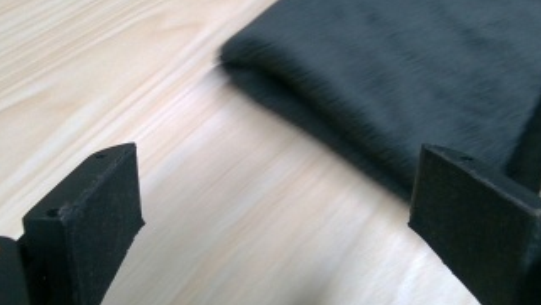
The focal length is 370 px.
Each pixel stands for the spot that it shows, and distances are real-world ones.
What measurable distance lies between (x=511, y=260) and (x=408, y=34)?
16.7cm

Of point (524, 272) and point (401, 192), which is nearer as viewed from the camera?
point (524, 272)

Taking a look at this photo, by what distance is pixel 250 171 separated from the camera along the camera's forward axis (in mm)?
157

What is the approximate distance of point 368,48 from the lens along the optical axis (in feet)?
0.651

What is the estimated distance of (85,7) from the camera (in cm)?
19.5

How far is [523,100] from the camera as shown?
197mm

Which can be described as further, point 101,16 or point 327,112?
point 101,16

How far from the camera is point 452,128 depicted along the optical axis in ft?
0.590

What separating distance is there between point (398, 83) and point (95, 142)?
0.149 metres

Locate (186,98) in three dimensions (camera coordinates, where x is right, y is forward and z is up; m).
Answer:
(-0.041, 0.172, 0.026)

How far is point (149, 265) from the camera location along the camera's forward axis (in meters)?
0.132

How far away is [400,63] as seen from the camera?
19.7 centimetres

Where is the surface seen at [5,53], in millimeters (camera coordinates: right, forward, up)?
(-134, 172, 50)

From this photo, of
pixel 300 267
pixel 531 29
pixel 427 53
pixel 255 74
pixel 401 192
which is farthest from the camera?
pixel 531 29

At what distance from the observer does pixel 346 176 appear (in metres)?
0.162

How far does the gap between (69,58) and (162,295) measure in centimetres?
12.7

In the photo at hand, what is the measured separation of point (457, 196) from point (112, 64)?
16.2 cm

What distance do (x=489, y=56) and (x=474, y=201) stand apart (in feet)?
0.544

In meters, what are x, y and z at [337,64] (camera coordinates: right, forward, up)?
(0.034, 0.185, 0.044)

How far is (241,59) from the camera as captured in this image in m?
0.182

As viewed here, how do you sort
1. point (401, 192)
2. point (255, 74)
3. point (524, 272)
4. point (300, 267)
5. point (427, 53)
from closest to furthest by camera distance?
point (524, 272), point (300, 267), point (401, 192), point (255, 74), point (427, 53)

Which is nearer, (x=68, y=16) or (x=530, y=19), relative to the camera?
(x=68, y=16)

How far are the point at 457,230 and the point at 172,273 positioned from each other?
0.310ft
